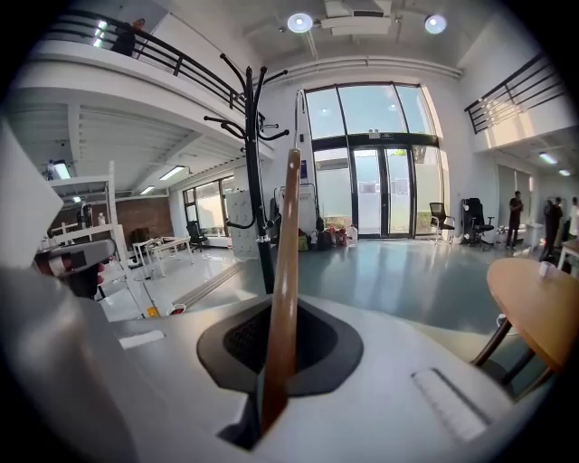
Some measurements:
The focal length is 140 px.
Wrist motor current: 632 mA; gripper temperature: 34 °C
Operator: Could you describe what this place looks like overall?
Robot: It is a bright, high-ceilinged indoor space with white walls, a shiny grey-green floor and tall windows around a glass door. Railings line an upper level, and there are tables, office chairs and a black coat stand below. A few people are standing on the right side.
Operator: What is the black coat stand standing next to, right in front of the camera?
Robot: A brown wooden stick
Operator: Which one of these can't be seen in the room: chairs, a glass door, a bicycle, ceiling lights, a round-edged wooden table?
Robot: Bicycle
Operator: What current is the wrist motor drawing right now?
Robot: The wrist motor is drawing 632 mA.
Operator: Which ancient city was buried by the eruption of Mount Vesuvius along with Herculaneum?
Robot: Pompeii
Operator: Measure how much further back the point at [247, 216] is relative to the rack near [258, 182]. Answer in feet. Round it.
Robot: 10 ft more distance.
